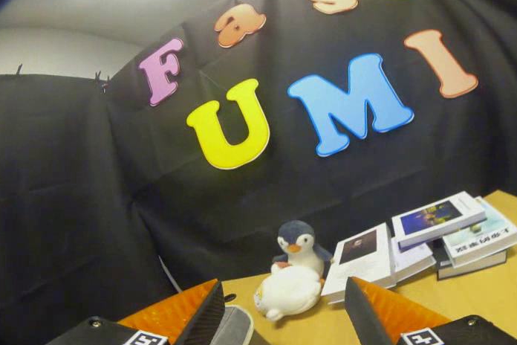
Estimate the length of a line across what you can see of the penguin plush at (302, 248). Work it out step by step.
Physical span ≈ 14.0 cm
Endpoints: (279, 244), (329, 253)
Apparent span = sqrt((329 - 279)^2 + (253 - 244)^2) = 51 px
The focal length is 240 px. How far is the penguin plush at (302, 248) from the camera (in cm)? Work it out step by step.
Distance from the camera = focal length * physical span / apparent span = 240 * 14.0 / 51 = 65.9 cm
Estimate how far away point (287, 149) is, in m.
0.831
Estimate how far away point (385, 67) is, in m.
0.684
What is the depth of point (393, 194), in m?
0.759
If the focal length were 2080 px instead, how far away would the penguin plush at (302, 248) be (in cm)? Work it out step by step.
Distance from the camera = focal length * physical span / apparent span = 2080 * 14.0 / 51 = 571.0 cm
